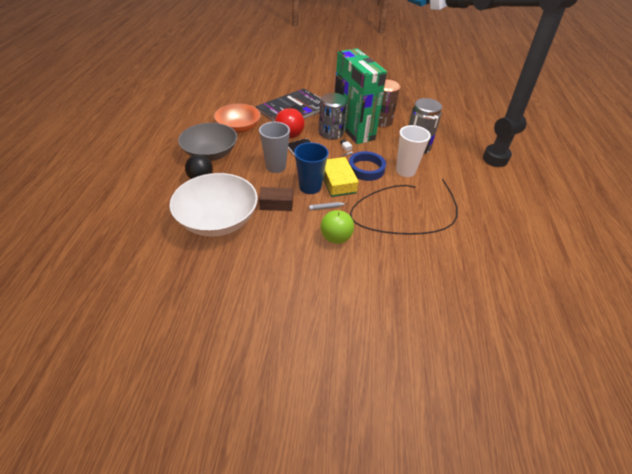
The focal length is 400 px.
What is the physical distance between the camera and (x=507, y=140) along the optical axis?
3.379 feet

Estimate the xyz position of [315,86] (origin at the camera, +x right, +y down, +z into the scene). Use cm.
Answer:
(-0.1, -51.9, 136.4)

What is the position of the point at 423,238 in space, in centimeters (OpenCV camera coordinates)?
(24.1, 0.3, 88.3)

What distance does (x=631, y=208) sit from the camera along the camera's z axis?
980mm

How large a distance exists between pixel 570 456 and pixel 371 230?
20.55 inches

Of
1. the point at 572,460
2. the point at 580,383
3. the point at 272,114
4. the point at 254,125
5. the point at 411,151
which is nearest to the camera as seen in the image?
the point at 572,460

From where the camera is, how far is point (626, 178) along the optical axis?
106.8 centimetres

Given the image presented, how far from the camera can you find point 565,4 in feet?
2.649

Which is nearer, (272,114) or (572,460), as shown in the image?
(572,460)

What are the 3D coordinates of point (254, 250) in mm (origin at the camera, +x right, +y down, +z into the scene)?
(-130, 29, 837)

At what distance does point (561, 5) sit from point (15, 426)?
4.018 ft

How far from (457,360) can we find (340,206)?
1.395 feet

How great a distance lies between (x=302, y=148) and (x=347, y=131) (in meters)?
0.264

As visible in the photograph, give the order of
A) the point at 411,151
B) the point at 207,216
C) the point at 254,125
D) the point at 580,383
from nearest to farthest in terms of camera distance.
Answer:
the point at 580,383
the point at 207,216
the point at 411,151
the point at 254,125

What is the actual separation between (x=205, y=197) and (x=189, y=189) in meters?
0.040

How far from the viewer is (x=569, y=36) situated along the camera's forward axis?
5.897 ft

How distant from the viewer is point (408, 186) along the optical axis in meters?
1.004

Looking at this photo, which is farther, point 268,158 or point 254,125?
point 254,125

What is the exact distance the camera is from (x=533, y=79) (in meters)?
0.919

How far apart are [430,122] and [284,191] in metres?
0.429

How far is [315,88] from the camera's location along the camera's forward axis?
1.352 metres

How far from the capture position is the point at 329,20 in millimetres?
1822

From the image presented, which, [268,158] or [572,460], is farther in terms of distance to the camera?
[268,158]
